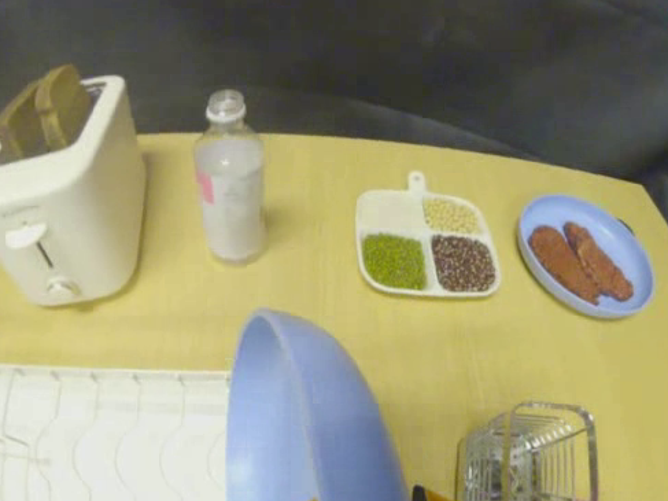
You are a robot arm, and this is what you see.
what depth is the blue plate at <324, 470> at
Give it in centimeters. 8.6
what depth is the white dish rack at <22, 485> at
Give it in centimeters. 26.7
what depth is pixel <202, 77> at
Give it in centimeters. 65.8
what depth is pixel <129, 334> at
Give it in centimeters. 39.0
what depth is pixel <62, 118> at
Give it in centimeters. 34.3
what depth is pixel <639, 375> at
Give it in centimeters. 40.2
